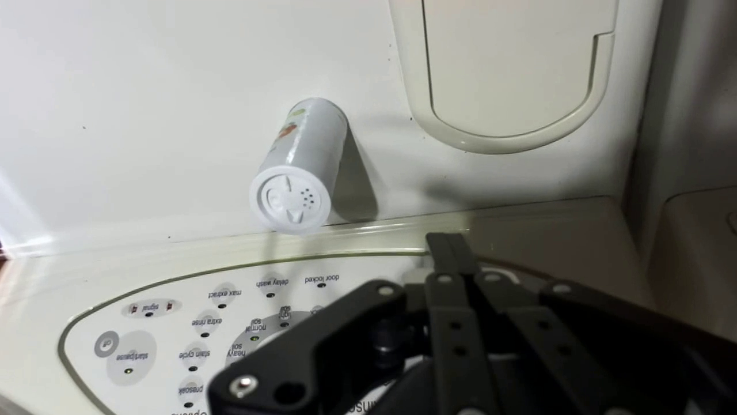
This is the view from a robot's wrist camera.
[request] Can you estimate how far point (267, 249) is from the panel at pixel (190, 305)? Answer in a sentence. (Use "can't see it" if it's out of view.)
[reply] The distance is about 6.7 cm.
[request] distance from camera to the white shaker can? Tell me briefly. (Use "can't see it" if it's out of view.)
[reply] Close to 21.9 cm.
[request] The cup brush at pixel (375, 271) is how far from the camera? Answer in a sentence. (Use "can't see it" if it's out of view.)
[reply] can't see it
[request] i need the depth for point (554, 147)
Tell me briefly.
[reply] About 28.1 cm.
